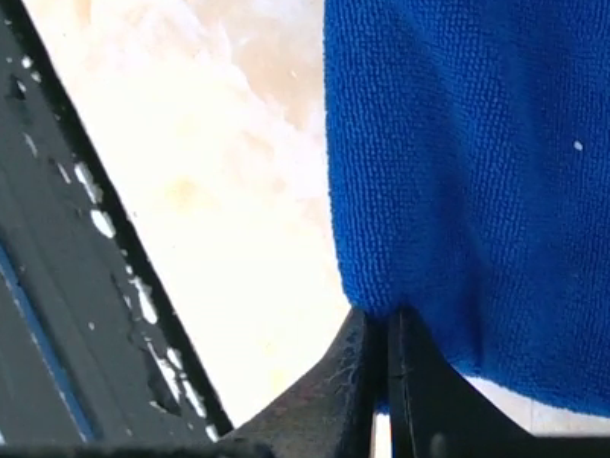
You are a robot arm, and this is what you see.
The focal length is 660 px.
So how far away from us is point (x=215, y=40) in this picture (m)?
Point (x=215, y=40) sits about 0.20 m away.
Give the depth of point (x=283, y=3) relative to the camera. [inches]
I'd estimate 7 in.
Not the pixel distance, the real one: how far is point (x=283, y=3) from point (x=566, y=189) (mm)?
My estimate is 96 mm.
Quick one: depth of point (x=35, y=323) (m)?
I'd say 0.28 m.
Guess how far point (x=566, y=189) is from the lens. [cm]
Looks like 14 cm.
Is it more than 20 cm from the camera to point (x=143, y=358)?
Yes.
